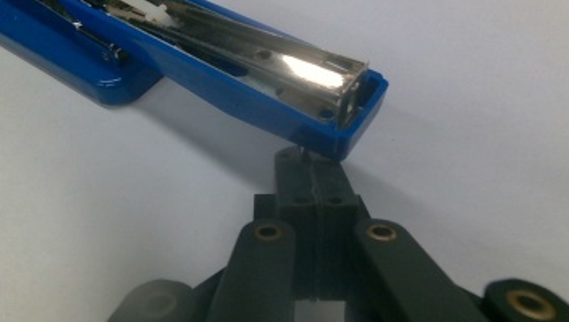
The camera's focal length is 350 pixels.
From the look of it, pixel (59,287) is 97 mm from the camera.
From the lens, pixel (16,235) is about 104 mm away.
From the lens, pixel (456,182) is about 120 mm away.
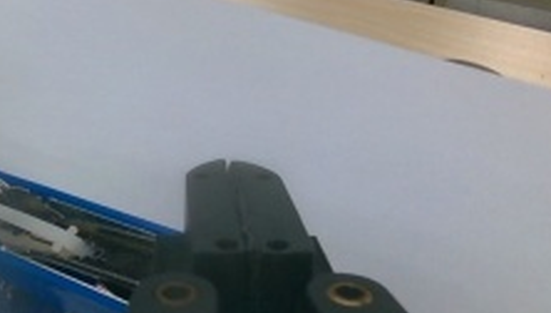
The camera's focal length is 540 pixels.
From the look of it, pixel (50,45) is 249 mm from the camera.
From the lens, pixel (120,88) is about 229 mm away.
From the lens, pixel (346,182) is about 201 mm away.
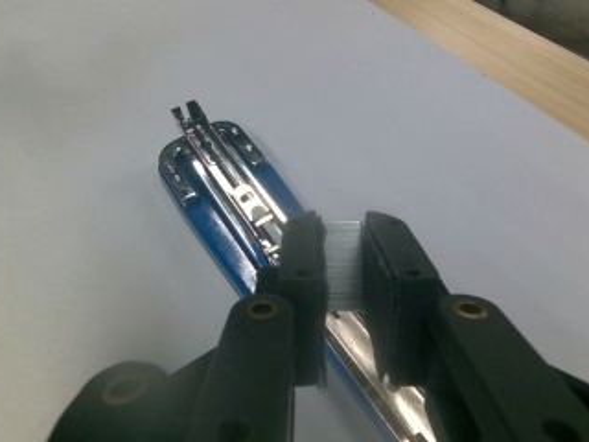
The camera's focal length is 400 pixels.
From the look of it, pixel (56,319) is 202 mm from the camera.
From the lens, pixel (157,74) is about 306 mm away.
From the lens, pixel (216,80) is about 297 mm away.
